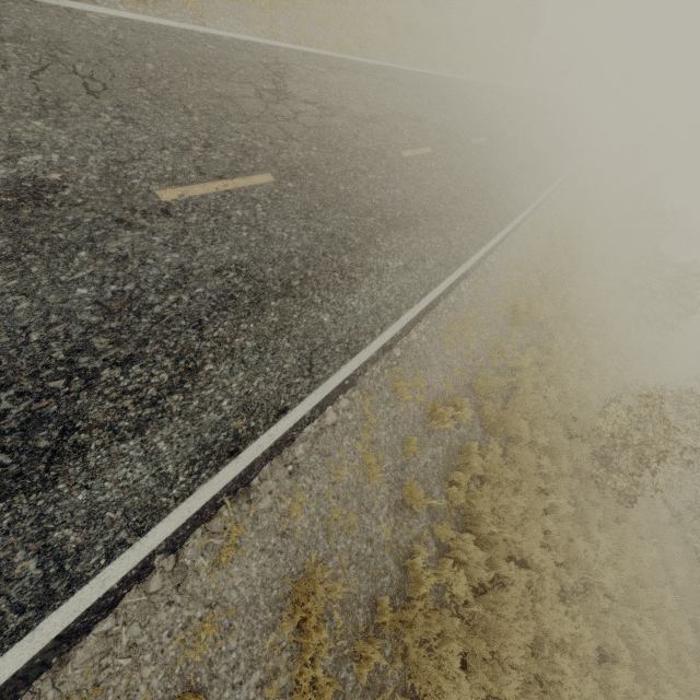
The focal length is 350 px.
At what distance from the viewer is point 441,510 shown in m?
6.09

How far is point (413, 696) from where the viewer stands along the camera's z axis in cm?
471

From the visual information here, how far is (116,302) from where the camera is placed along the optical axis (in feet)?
13.4

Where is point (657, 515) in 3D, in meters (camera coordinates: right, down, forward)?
(9.41, 5.06, 10.70)

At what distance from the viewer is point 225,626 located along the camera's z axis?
3736 mm

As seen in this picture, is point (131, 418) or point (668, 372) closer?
point (131, 418)

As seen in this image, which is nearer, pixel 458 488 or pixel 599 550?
pixel 458 488

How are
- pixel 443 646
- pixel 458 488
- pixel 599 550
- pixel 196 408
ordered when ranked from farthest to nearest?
1. pixel 599 550
2. pixel 458 488
3. pixel 443 646
4. pixel 196 408

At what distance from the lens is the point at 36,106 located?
4465mm

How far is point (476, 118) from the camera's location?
15820 mm

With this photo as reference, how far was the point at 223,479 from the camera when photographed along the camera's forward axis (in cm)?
413

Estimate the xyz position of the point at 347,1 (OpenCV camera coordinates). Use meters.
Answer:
(-0.10, -12.50, 12.56)

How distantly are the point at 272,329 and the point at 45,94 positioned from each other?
13.9 ft

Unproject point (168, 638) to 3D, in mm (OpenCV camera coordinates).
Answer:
(-1780, 2834, 3441)

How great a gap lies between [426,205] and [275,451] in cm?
793

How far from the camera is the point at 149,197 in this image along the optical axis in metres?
4.85

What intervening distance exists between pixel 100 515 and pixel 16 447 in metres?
0.96

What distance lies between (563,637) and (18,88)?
38.7 feet

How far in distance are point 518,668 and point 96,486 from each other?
22.9ft

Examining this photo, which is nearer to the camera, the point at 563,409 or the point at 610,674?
the point at 610,674

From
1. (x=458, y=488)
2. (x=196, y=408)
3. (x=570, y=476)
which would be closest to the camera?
(x=196, y=408)

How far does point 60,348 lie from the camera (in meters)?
3.62
